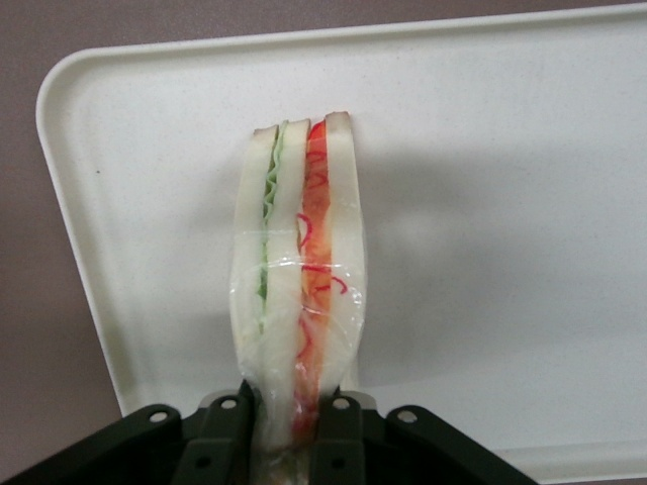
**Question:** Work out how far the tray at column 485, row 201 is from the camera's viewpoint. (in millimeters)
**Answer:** 201

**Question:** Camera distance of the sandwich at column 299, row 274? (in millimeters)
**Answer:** 136

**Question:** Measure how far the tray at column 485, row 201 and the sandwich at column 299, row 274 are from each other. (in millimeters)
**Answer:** 117

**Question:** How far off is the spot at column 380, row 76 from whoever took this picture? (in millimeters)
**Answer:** 181

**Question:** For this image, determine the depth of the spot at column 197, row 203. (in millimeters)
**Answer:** 198

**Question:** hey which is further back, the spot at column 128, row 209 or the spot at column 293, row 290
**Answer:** spot at column 128, row 209

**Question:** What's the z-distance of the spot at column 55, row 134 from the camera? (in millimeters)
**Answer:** 181

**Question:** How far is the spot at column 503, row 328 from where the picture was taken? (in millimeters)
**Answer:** 225

